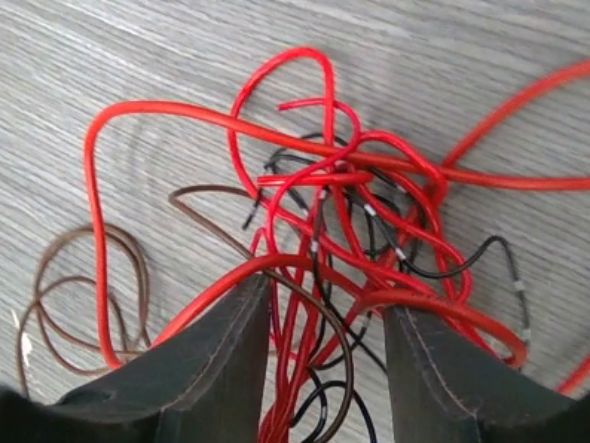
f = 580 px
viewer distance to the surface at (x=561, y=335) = 15.2 cm
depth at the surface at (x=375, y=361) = 17.7 cm
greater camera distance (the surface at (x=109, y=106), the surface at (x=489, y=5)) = the surface at (x=109, y=106)
